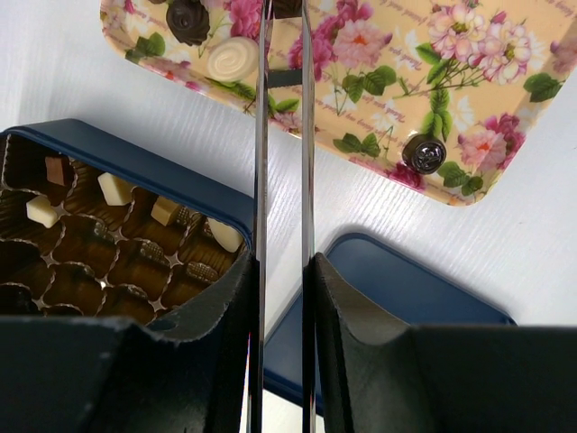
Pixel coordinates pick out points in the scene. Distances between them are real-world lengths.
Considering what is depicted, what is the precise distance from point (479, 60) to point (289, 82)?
5.03 inches

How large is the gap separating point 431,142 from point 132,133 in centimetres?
22.0

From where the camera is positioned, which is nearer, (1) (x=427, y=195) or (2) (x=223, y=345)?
(2) (x=223, y=345)

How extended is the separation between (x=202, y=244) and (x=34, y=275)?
14.6cm

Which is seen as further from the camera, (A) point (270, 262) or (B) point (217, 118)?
(A) point (270, 262)

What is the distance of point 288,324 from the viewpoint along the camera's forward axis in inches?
12.67

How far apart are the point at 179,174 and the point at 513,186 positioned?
9.85 inches

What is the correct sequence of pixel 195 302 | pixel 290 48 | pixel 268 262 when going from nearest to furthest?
1. pixel 195 302
2. pixel 290 48
3. pixel 268 262

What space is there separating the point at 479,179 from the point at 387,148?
0.07 metres

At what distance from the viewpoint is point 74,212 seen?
245mm

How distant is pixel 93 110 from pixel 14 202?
8.7 centimetres

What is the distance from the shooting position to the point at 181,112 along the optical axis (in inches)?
10.29

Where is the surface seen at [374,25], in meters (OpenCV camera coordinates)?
(0.056, -0.125, 0.230)

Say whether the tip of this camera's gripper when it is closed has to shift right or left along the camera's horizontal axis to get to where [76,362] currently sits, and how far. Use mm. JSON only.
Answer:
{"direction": "left", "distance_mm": 16}

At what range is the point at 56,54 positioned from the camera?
252mm

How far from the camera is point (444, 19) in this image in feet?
0.74

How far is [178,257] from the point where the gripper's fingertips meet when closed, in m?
0.12

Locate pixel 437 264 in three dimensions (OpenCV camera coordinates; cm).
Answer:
(12.3, 4.0, 29.3)

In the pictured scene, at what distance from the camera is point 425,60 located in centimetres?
23.6

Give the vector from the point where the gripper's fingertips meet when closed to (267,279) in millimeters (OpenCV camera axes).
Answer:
(-17, 37, 159)

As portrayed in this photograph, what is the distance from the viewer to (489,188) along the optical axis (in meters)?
0.25

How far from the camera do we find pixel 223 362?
0.07 meters

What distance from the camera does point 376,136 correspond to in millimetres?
257

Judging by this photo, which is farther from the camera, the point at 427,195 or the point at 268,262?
the point at 268,262

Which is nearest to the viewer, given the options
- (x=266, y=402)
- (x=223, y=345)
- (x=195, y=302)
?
(x=223, y=345)

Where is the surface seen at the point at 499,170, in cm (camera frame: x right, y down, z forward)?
(14.8, -3.2, 24.6)

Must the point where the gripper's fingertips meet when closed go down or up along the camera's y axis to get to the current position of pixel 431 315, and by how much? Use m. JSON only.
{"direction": "down", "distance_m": 0.069}
